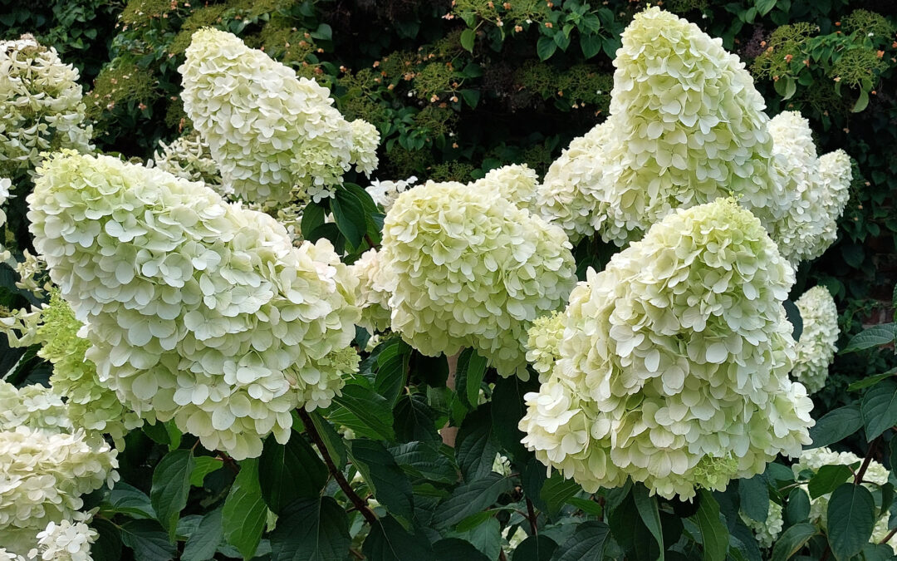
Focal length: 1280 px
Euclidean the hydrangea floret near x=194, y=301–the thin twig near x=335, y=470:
0.191 metres
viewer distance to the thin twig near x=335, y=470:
0.889 metres
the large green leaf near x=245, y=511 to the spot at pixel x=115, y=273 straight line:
0.223 metres
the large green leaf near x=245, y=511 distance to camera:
0.887 metres
